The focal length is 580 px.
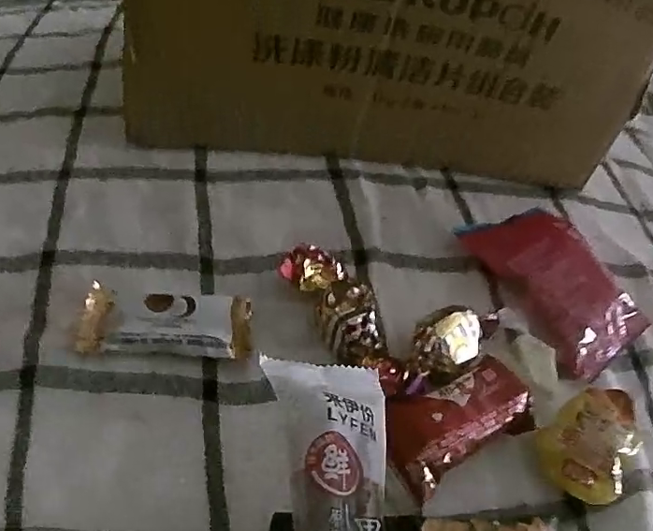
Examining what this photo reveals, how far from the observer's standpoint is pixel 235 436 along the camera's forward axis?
0.160 m

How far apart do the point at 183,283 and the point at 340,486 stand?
0.363 ft

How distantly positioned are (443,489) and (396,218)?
118 mm

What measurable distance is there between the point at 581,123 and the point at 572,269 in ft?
0.266

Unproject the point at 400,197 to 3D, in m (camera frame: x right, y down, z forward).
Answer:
(0.032, -0.031, 0.252)

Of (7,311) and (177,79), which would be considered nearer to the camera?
(7,311)

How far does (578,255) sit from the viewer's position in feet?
0.715

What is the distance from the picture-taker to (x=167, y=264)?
0.202 metres

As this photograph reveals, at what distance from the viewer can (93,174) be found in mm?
231

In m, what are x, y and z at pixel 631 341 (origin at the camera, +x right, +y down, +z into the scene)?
(0.126, 0.027, 0.213)

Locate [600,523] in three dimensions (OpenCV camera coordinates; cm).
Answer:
(9.0, 8.0, 15.7)

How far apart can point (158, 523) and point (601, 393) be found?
0.487ft

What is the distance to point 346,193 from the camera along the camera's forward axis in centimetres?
24.6

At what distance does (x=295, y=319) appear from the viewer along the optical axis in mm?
194

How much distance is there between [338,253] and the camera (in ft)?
0.723

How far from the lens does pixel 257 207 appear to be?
231 millimetres

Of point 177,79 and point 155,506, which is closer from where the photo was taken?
point 155,506

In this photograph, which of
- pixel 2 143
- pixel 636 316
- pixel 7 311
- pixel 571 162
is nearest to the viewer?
pixel 7 311

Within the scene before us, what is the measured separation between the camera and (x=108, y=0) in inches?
14.59

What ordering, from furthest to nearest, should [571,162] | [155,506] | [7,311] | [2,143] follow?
[571,162], [2,143], [7,311], [155,506]

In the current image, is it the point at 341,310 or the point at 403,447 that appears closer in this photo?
the point at 403,447

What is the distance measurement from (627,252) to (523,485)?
15.5 centimetres

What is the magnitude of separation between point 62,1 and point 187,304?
1.062 feet
